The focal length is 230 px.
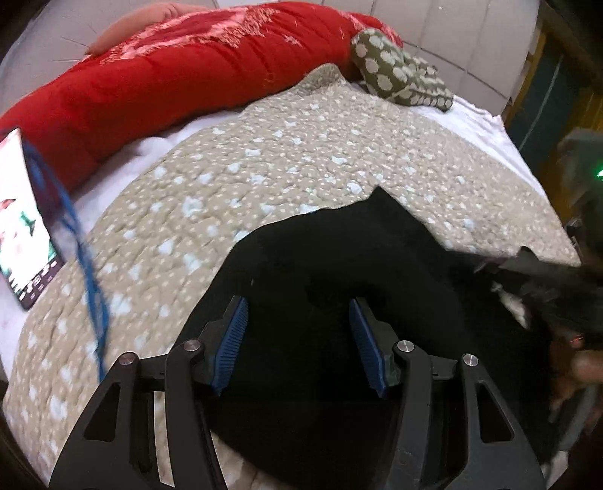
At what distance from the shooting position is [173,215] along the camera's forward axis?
16.1 cm

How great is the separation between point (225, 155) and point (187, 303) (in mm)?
146

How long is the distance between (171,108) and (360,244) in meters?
0.262

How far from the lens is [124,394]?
0.148ft

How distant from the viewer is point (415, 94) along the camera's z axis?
0.420 m

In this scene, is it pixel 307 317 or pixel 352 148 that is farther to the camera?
pixel 352 148

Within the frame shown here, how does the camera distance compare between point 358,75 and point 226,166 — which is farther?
point 358,75

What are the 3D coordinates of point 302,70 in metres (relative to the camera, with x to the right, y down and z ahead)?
(0.008, -0.320, 0.334)

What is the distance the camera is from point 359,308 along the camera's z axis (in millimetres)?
107

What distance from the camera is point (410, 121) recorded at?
0.354 metres

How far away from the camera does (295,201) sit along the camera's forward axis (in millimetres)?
189

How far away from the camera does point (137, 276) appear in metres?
0.132

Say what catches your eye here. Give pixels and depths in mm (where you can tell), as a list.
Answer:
- dark cabinet (545,94)
- olive dotted cushion (395,74): 378 mm
- blue lanyard (83,264)
- beige dotted quilt (301,158): 230 mm
- black pants (339,271): 138 mm
- long red bolster (169,74): 180 mm

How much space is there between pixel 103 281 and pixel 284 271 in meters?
0.133

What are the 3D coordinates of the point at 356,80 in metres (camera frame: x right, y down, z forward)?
(0.155, -0.442, 0.489)

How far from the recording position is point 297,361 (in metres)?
0.111

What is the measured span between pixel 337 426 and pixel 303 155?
0.238 meters

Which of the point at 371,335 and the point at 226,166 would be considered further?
the point at 226,166
